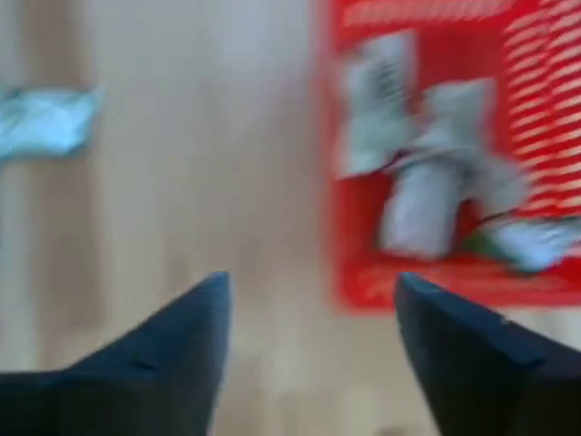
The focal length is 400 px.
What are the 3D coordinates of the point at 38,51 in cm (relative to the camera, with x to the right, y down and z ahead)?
(-14.2, -9.4, 21.7)

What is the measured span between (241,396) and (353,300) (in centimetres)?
8.9

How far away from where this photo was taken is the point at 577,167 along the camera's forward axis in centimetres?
17.4

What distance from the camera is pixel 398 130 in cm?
20.0

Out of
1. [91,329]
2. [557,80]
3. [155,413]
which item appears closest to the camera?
[155,413]

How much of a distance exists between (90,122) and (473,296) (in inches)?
8.15

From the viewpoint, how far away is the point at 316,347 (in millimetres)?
204

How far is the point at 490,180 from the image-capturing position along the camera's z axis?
18.9 centimetres

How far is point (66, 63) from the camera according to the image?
0.22m

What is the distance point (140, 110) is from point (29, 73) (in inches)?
2.69

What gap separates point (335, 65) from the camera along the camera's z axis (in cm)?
21.3

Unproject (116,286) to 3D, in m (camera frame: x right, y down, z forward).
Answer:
(-0.093, 0.037, 0.208)

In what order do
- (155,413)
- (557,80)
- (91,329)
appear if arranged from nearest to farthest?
(155,413) < (557,80) < (91,329)

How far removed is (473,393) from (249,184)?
15.7 centimetres

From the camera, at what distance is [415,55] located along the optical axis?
209 millimetres

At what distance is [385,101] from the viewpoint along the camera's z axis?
0.660 feet

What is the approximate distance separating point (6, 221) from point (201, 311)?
0.19 metres

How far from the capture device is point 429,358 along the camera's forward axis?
0.09 m

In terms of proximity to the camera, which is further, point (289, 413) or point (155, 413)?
point (289, 413)

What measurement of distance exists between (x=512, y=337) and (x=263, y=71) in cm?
18.4

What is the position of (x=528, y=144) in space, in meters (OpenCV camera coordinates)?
(0.118, -0.037, 0.198)

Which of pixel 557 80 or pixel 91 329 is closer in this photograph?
pixel 557 80

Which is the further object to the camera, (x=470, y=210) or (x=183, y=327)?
(x=470, y=210)
